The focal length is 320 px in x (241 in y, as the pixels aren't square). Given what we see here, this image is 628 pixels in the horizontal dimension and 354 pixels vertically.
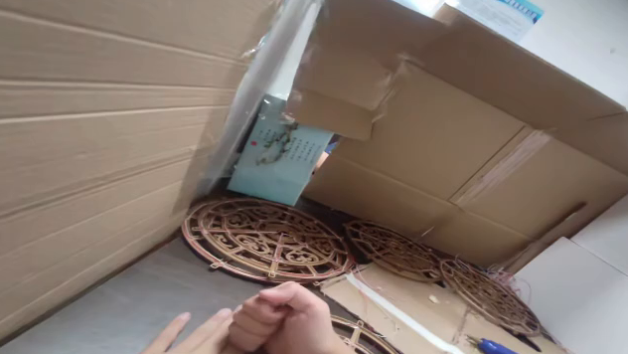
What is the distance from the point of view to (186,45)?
0.26 metres

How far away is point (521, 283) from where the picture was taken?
2.341 feet

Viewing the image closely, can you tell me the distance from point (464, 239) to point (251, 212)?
544mm

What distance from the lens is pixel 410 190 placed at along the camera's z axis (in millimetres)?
732

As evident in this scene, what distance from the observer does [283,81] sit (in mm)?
606

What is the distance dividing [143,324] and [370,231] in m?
0.50

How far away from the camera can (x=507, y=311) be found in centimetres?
56.6

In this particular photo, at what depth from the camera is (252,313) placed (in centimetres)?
27.2

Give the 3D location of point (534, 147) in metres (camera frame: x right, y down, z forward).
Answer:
(0.470, -0.086, 0.618)

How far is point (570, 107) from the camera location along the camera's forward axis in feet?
1.60

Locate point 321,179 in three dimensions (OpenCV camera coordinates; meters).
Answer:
(0.021, 0.010, 0.754)

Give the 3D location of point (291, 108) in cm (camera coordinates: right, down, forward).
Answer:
(-3.8, -16.5, 61.1)

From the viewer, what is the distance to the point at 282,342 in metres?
0.28

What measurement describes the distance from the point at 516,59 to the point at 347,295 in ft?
1.70

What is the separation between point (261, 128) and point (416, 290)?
48.2cm

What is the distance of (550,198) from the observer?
2.141 feet

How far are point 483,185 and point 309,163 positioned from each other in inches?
15.85
